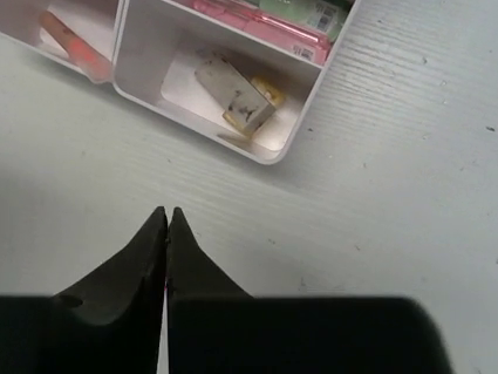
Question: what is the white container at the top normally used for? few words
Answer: sorting and storing small items

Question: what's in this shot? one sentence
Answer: A black gripper points toward a white compartmented organizer holding a worn white-and-yellow block, a reddish stick and some pink and green items, on a pale wood-grain surface.

Question: How far must I push the gripper forward so the fingertips line up with the pink marker seen at (264, 19)?
Answer: Around 146 mm forward.

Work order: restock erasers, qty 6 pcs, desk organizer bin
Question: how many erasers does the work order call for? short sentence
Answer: The work order calls for 6 pcs.

Question: Is the pink stick seen at (73, 39) less than 340 mm away from the gripper tips or not? Return a boolean.
Answer: True

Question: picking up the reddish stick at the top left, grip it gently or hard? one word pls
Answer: Gently

Question: Compute the lateral displacement of the pink marker seen at (264, 19) from the center of the fingertips.
Answer: For the pink marker seen at (264, 19): 48 mm to the right.

